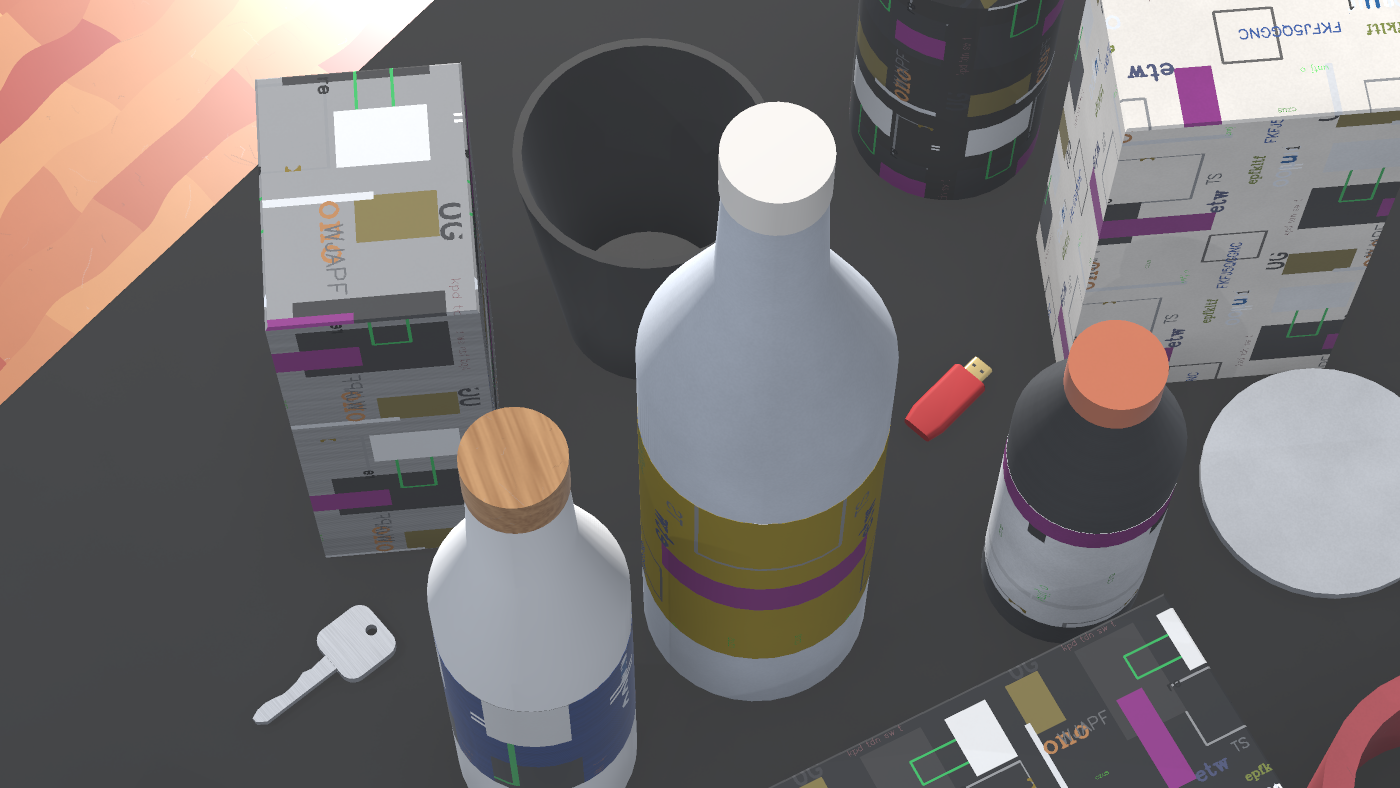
1. I'm trying to figure out if the plug near (948, 399) or the bottle near (532, 618) is closer to the camera. Which?
the bottle
2. Compute the depth of the coaster near (1308, 482) in camera coordinates. Answer in centimeters.
108.1 centimeters
3. which is nearer, the point at (837, 450) or the point at (660, 719)
the point at (837, 450)
4. At what distance from the camera does the point at (706, 686) appear in centimeters?
104.7 centimeters
